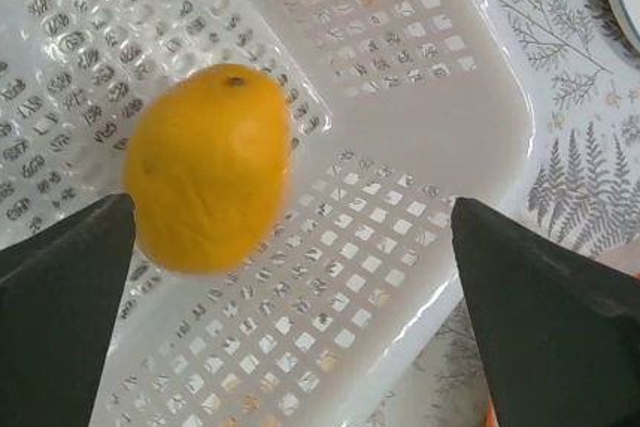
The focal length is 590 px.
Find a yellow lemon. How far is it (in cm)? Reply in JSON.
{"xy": [208, 151], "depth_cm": 19.7}
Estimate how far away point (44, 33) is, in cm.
24.5
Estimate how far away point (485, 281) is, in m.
0.125
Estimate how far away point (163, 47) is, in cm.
26.8
